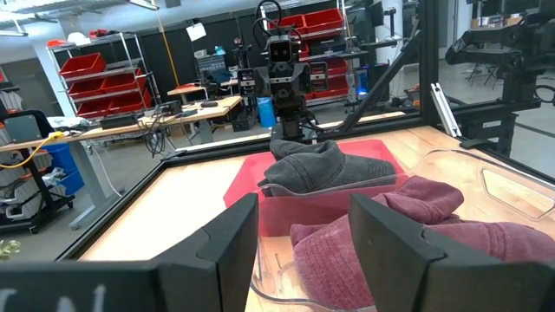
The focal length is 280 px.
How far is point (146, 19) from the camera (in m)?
3.991
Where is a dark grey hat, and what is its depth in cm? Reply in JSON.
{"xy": [313, 168], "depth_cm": 38.8}
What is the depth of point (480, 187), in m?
0.448
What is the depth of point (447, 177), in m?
0.495
